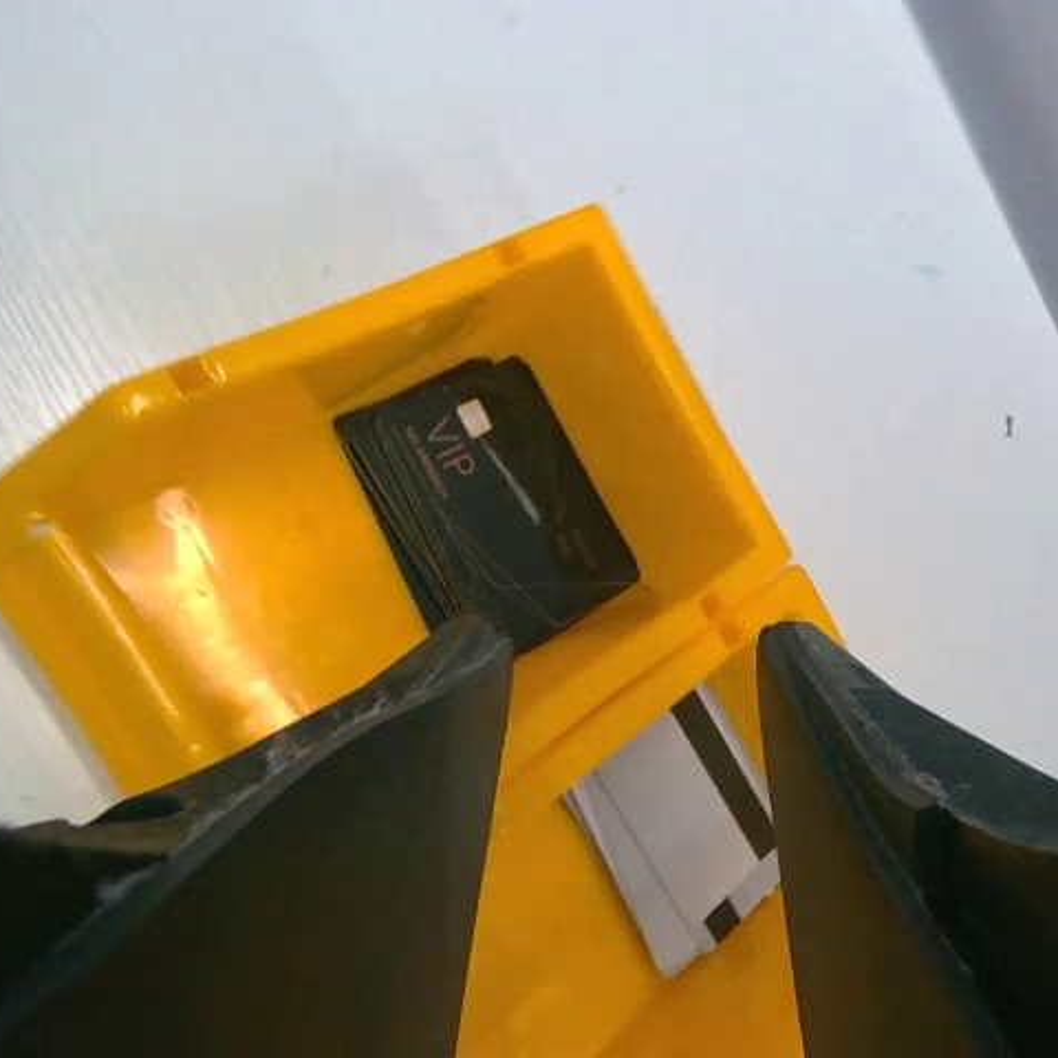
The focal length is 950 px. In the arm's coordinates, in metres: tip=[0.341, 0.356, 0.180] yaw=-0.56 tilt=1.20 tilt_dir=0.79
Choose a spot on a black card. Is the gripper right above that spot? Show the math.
Black card: at (488, 488)
Spot straight below the gripper: (369, 708)
Offset right in the image: about 0.029 m
Offset up in the image: about 0.071 m
Image right, in the arm's axes = (cos(yaw), sin(yaw)) = (cos(-0.56), sin(-0.56)) = (0.847, -0.531)
Image up, in the arm's axes = (-sin(yaw), cos(yaw)) = (0.531, 0.847)
Move = offset right * image right + offset up * image up = 0.029 * (0.847, -0.531) + 0.071 * (0.531, 0.847) = (0.062, 0.045) m
New position = tip + move = (0.341, 0.356) + (0.062, 0.045) = (0.403, 0.401) m
Length of the move = sqrt(0.062^2 + 0.045^2) = 0.077 m
Lined up (within 0.02 m)? 0.077 >= 0.02, so no
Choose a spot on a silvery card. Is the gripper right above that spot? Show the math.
Silvery card: at (684, 827)
Spot straight below the gripper: (369, 708)
Offset right in the image: about 0.106 m
Offset up in the image: about -0.036 m
Image right, in the arm's axes = (cos(yaw), sin(yaw)) = (cos(-0.56), sin(-0.56)) = (0.847, -0.531)
Image up, in the arm's axes = (-sin(yaw), cos(yaw)) = (0.531, 0.847)
Move = offset right * image right + offset up * image up = 0.106 * (0.847, -0.531) + (-0.036) * (0.531, 0.847) = (0.071, -0.087) m
New position = tip + move = (0.341, 0.356) + (0.071, -0.087) = (0.412, 0.269) m
Length of the move = sqrt(0.071^2 + (-0.087)^2) = 0.112 m
Lined up (within 0.02 m)? 0.112 >= 0.02, so no
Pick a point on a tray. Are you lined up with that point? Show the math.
Tray: at (195, 598)
Spot straight below the gripper: (369, 708)
Offset right in the image: about -0.053 m
Offset up in the image: about 0.028 m
Image right, in the arm's axes = (cos(yaw), sin(yaw)) = (cos(-0.56), sin(-0.56)) = (0.847, -0.531)
Image up, in the arm's axes = (-sin(yaw), cos(yaw)) = (0.531, 0.847)
Move = offset right * image right + offset up * image up = -0.053 * (0.847, -0.531) + 0.028 * (0.531, 0.847) = (-0.030, 0.052) m
New position = tip + move = (0.341, 0.356) + (-0.030, 0.052) = (0.311, 0.408) m
Length of the move = sqrt((-0.030)^2 + 0.052^2) = 0.060 m
Lined up (within 0.02 m)? 0.060 >= 0.02, so no
